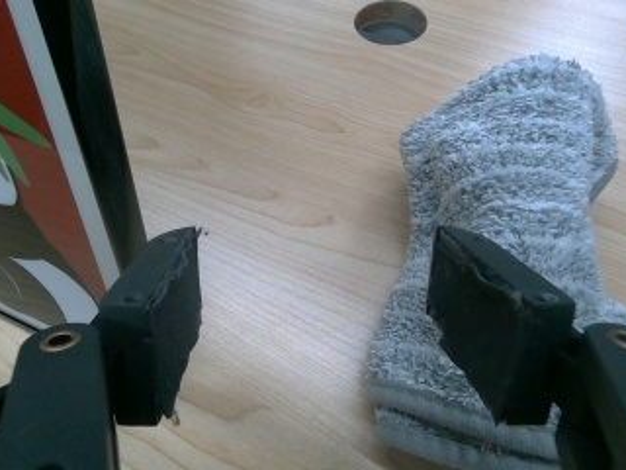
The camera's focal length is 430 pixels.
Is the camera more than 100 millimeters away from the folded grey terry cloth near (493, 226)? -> Yes
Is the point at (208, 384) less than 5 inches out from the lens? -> No
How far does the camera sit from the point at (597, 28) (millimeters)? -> 288 millimeters
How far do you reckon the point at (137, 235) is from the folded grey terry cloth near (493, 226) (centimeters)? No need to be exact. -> 11 centimeters
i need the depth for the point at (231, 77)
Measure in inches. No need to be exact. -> 11 inches
